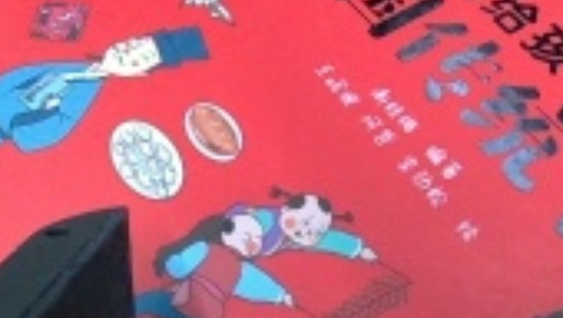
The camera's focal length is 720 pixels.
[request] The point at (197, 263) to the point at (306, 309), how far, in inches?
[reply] 0.7 in
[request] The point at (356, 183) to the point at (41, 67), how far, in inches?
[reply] 2.4 in
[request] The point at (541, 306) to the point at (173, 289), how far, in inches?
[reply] 2.2 in
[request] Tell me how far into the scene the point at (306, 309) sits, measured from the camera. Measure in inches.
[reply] 4.2 in
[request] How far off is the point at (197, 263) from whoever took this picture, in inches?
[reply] 4.4 in
